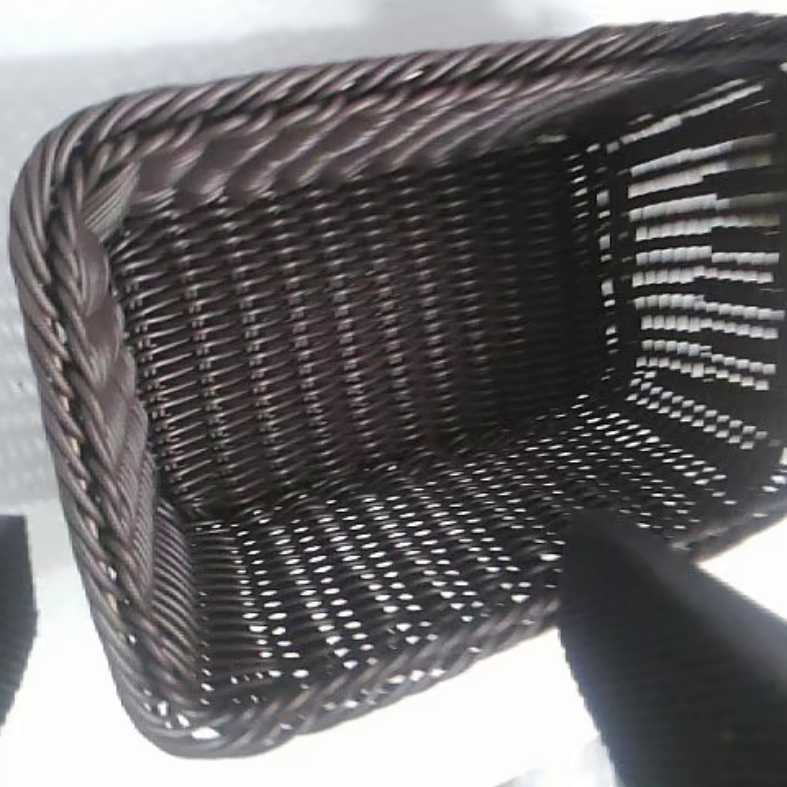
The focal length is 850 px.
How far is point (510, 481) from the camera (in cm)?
33.7
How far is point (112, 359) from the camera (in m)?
0.253
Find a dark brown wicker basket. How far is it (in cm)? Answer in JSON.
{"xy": [369, 318], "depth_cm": 33.7}
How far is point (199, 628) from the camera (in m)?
0.273
